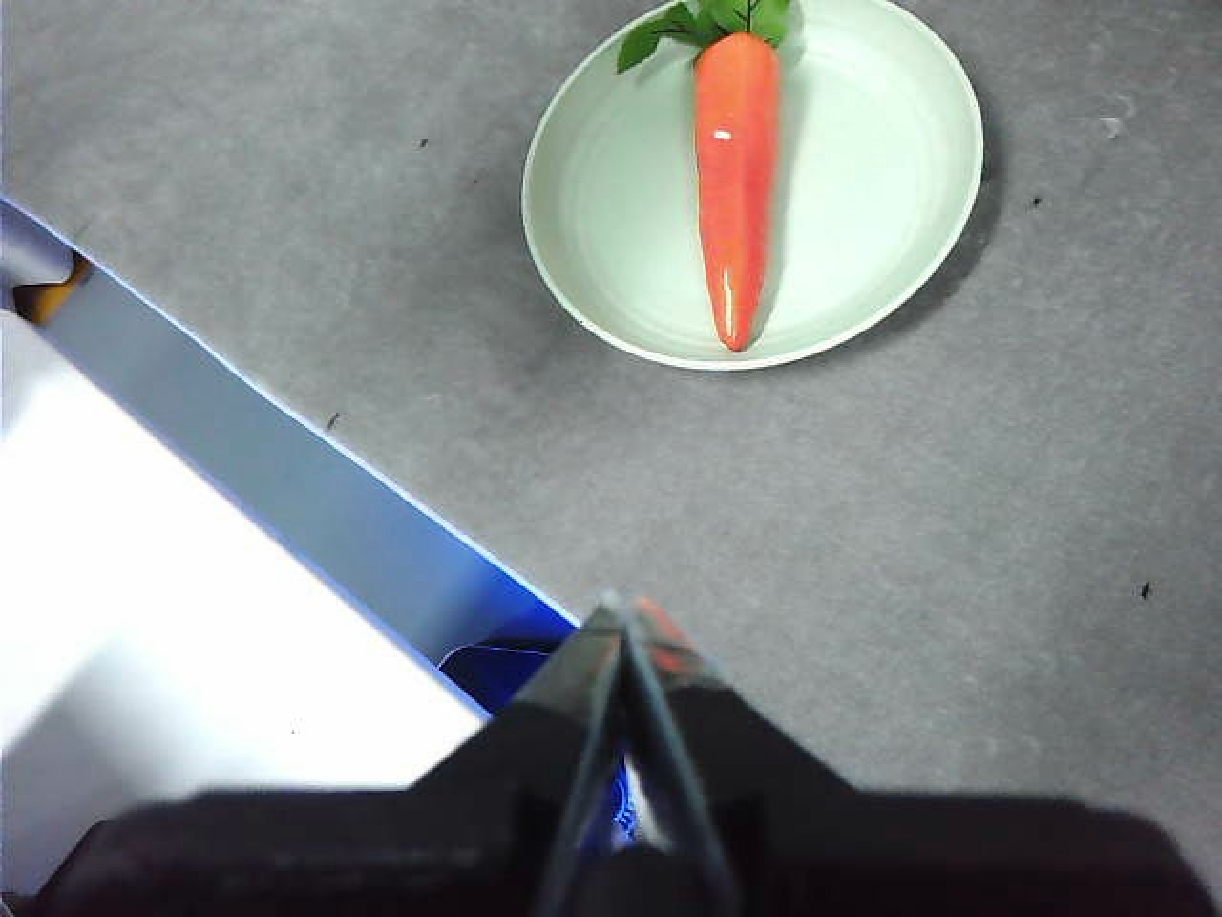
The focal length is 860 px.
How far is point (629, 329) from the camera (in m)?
0.377
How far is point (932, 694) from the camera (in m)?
0.312
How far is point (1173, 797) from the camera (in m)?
0.284
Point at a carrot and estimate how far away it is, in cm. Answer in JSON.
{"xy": [736, 33], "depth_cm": 37.8}
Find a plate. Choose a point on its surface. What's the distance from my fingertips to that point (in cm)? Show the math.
Where the fingertips would meet: at (625, 622), depth ≈ 13.4 cm
Plate: at (881, 161), depth ≈ 38.2 cm
Forward = object depth − fingertip depth = 38.2 − 13.4 = 24.8 cm
Right of the fingertips ≈ 11.3 cm
Down from the fingertips ≈ -15.6 cm
Straight-line distance = √(forward² + right² + down²) = √(24.8² + 11.3² + (-15.6)²) = 31.4 cm
